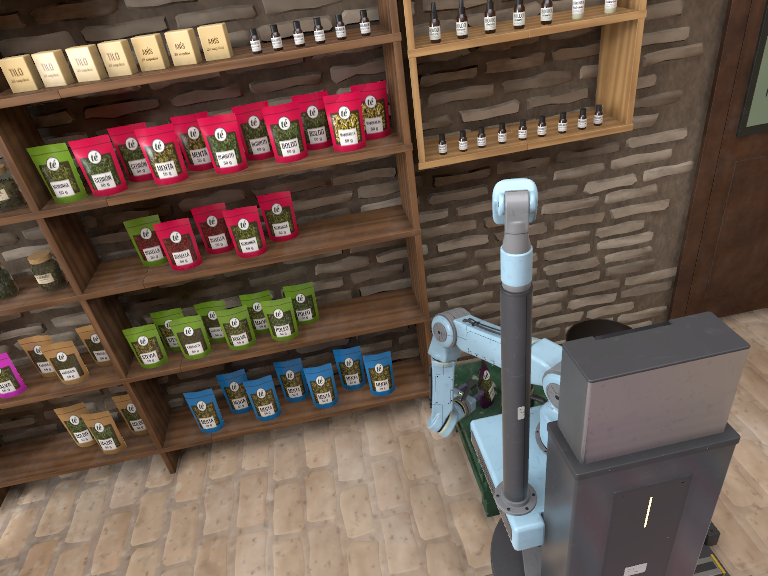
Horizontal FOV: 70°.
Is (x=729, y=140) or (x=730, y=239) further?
(x=730, y=239)

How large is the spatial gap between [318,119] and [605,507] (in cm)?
129.3

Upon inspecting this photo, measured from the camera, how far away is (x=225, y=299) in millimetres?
2088

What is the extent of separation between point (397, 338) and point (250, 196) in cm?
86.2

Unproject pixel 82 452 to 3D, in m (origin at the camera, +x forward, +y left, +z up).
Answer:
(2.168, 1.196, -0.652)

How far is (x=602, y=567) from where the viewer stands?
1.069m

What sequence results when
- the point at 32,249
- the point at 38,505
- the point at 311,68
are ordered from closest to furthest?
1. the point at 311,68
2. the point at 32,249
3. the point at 38,505

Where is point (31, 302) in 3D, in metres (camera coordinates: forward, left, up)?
(1.732, 1.116, -0.046)

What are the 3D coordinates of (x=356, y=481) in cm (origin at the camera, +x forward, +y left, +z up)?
(206.9, 10.4, -73.2)

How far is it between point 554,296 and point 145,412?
170.0cm

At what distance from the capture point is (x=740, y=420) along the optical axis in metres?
2.075

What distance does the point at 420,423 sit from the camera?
7.437 feet

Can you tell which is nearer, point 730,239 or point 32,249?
point 32,249

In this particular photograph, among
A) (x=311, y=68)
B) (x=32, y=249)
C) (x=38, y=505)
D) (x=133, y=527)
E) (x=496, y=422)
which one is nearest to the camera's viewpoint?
(x=496, y=422)

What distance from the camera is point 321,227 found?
1913 millimetres

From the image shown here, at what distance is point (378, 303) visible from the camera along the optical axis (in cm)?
211.4

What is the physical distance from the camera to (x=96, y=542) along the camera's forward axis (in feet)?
6.540

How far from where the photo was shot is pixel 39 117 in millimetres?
1647

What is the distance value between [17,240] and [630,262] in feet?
7.645

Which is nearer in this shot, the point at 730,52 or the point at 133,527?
the point at 730,52

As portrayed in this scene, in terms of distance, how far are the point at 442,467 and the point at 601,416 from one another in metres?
1.309

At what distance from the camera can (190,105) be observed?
170.9 centimetres

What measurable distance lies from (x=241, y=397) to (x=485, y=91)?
1.473 meters
